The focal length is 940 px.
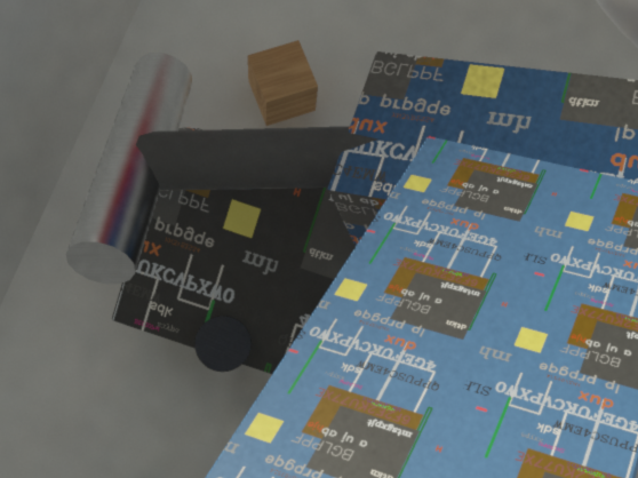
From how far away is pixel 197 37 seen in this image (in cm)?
55.3

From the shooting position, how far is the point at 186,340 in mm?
444

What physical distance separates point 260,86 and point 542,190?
0.239m

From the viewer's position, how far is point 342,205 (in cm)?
37.5

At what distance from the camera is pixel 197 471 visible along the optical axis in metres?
0.475

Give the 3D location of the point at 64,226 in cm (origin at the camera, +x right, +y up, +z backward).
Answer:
(-13.7, 0.6, -51.2)

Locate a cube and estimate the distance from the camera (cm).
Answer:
(282, 82), 51.3 cm

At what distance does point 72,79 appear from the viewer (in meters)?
0.493

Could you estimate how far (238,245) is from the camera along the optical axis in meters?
0.437

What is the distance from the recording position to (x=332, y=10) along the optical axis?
0.563 m

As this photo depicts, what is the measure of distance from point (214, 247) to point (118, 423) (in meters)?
0.113

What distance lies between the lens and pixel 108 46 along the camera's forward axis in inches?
20.83

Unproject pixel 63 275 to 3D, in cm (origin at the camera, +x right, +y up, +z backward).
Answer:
(-13.5, -1.9, -50.4)

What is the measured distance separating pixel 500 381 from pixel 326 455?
5.1cm
